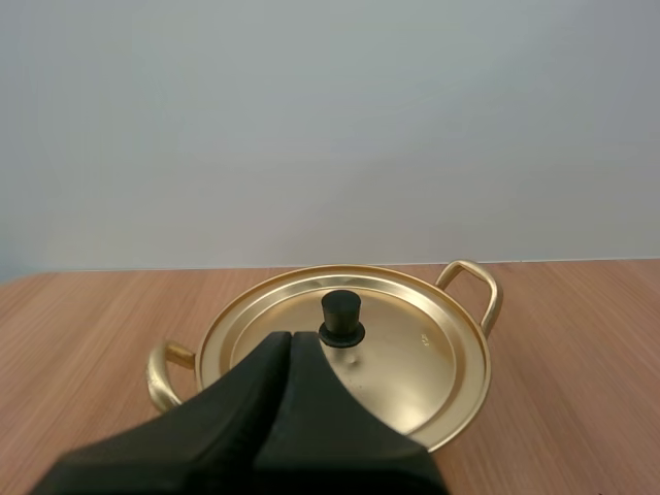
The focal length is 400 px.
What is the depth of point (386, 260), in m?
0.455
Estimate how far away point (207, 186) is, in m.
0.403
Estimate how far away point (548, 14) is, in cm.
32.8
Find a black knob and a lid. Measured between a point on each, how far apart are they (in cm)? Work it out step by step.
Black knob: pixel (342, 330), depth ≈ 23.0 cm
Lid: pixel (418, 370), depth ≈ 21.8 cm
Offset in the image plane ≈ 4.5 cm
Depth offset = 23.0 - 21.8 = 1.2 cm
Straight-line distance = √(offset in the image plane² + depth offset²) = √(4.5² + 1.2²) = 4.7 cm
